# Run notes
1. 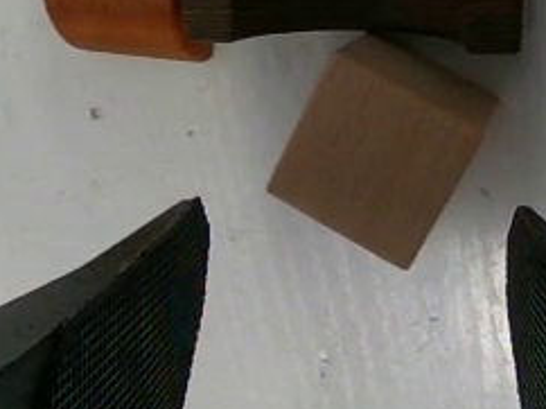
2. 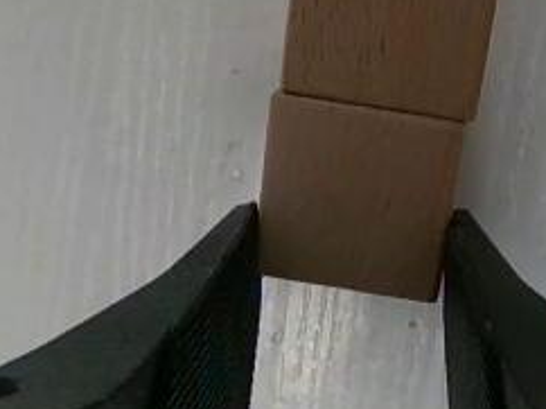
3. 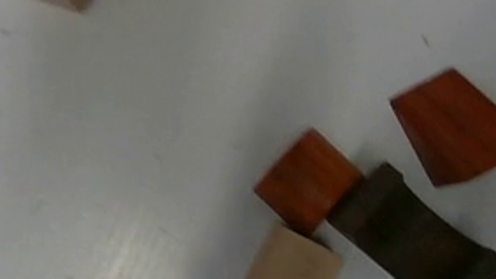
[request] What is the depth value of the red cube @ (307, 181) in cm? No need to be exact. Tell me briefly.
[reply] Close to 27 cm.
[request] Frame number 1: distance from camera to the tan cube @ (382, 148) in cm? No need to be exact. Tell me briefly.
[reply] 15 cm from the camera.
